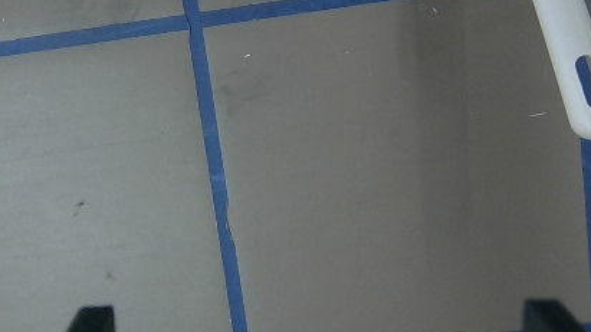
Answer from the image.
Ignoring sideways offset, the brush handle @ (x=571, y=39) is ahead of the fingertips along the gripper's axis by 0.181 metres.
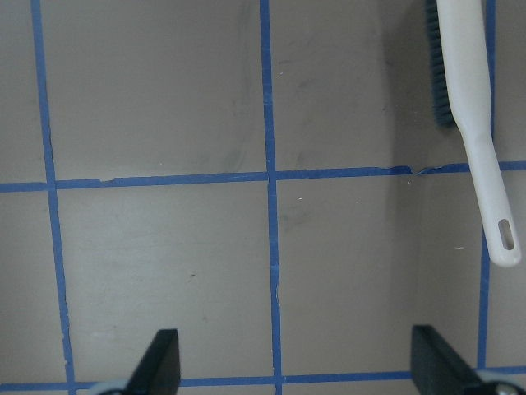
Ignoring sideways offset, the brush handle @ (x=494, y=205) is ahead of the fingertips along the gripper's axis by 0.186 metres.
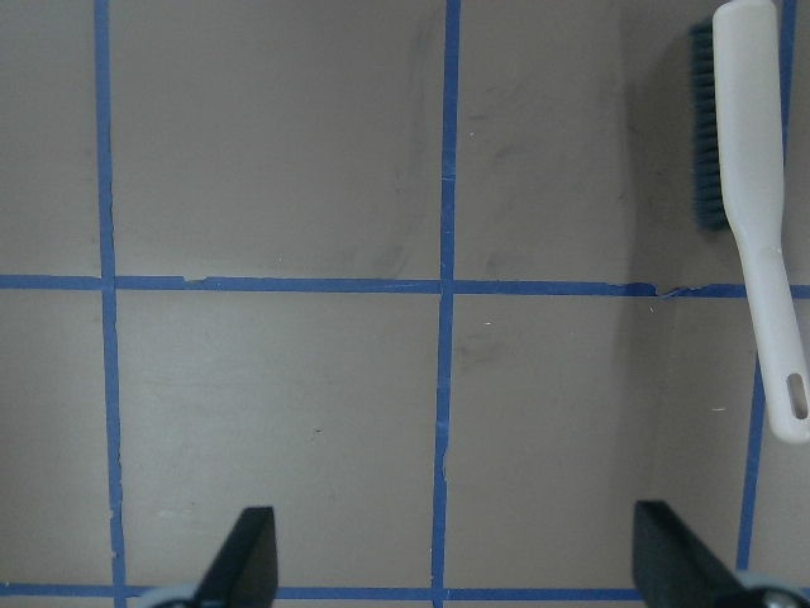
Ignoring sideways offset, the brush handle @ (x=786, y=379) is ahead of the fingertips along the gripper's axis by 0.194 metres.
